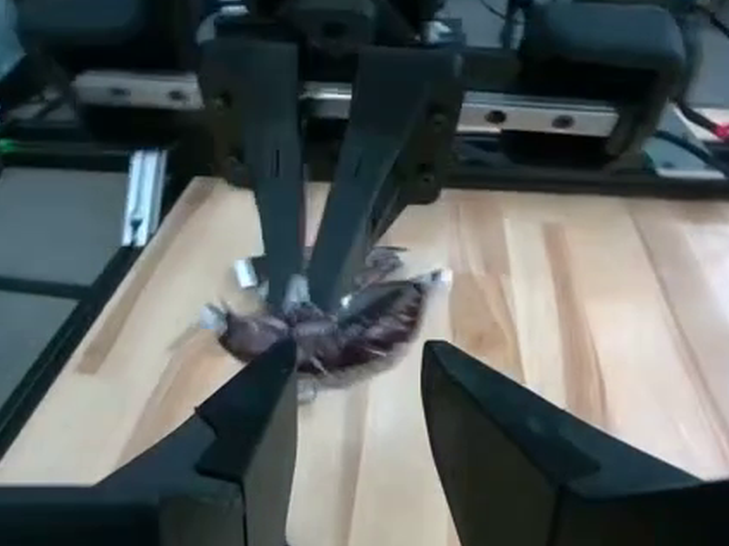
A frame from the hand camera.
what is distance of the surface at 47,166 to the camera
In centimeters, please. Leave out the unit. 52.7
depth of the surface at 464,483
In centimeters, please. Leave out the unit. 8.8
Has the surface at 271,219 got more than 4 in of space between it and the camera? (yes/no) yes
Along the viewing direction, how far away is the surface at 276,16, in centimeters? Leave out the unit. 16.3
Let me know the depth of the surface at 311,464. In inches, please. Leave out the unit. 11.0
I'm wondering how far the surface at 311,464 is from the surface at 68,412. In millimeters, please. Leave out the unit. 142
